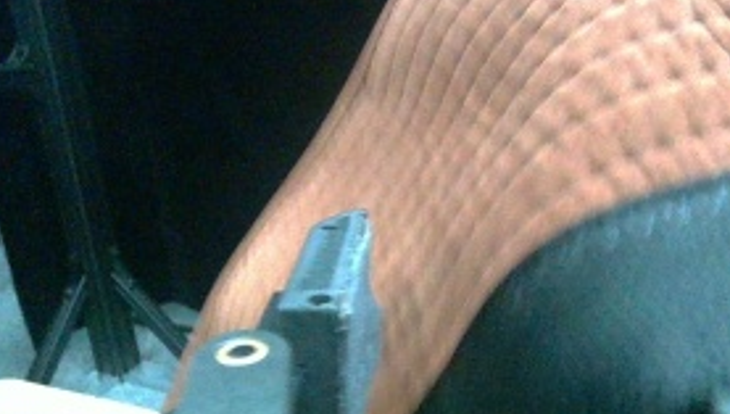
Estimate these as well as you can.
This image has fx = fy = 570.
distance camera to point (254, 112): 1.3 m
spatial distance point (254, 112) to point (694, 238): 1.3 m
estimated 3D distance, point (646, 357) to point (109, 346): 1.7 m
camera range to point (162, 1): 1.3 m
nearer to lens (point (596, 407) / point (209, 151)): point (596, 407)
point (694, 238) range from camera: 0.1 m
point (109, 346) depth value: 1.5 m
